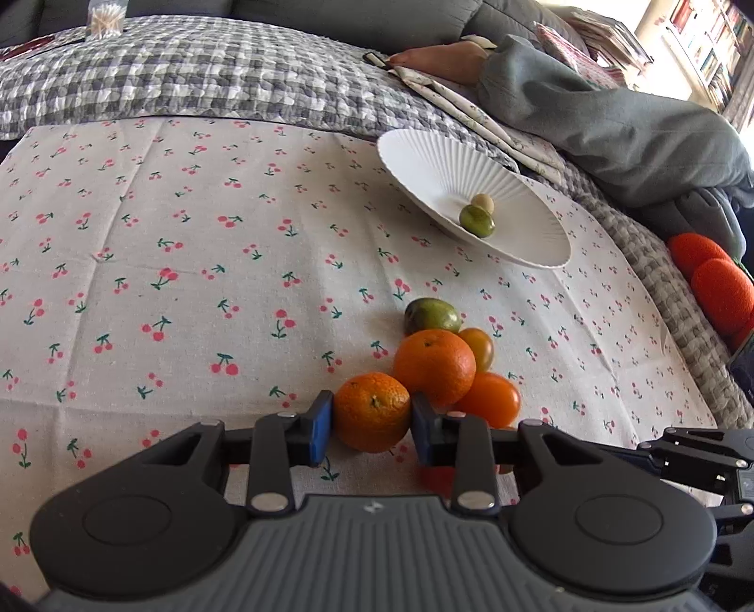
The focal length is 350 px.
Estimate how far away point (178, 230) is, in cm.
20.9
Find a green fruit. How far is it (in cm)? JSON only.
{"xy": [432, 317], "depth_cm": 20.9}
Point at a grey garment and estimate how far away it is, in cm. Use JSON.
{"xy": [612, 123], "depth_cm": 46.2}
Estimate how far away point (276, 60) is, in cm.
33.0
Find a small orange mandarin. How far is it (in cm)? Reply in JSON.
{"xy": [372, 411], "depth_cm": 13.4}
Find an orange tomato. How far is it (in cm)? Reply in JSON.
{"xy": [490, 399], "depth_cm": 18.1}
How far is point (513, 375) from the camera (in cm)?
23.1
